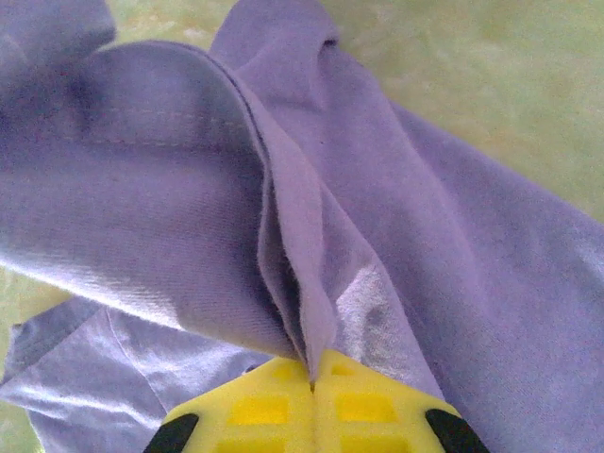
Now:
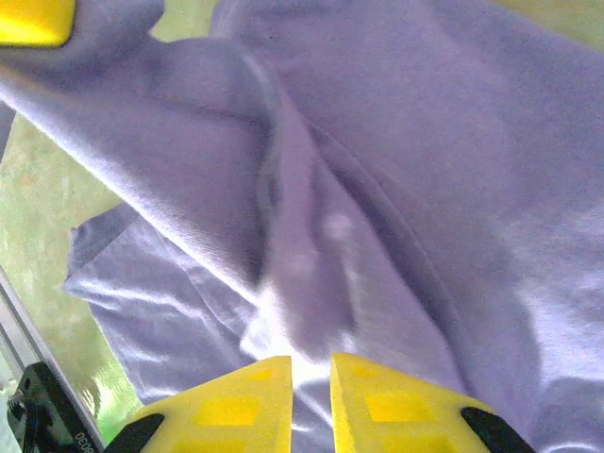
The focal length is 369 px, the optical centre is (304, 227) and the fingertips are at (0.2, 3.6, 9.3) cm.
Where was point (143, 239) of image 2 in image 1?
[99, 340]
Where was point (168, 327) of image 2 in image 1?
[122, 439]
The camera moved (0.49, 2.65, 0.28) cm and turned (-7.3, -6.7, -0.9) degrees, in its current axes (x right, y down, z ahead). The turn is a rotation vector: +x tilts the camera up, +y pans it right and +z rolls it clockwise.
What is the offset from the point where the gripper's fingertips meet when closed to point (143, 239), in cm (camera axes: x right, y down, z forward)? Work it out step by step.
In image 1: (99, 340)
Lens distortion: small
Without the rotation = (99, 340) rotated by (7.3, 6.7, 0.9) degrees = (156, 283)
Shift in y = 283 - 239 = 44 px
Pixels from centre = 283 - 227 = 56 px
Depth = (focal length * move down - pixels from centre * move ahead) / shift = (369 * 2.65 - 56 * 0.28) / 44 = (977.85 - 15.68) / 44 = 962.17 / 44 = 21.9 cm
Right of the camera = (x - centre x) * depth / focal length = (143 - 304) * 21.9 / 369 = -9.6 cm
Down from the camera = (y - centre y) * depth / focal length = (239 - 227) * 21.9 / 369 = 0.7 cm
Offset = (right, down, depth) - fingertips = (-9.6, 0.7, 21.9) - (0.2, 3.6, 9.3) = (-9.8, -2.9, 12.6) cm
Between the fingers? no
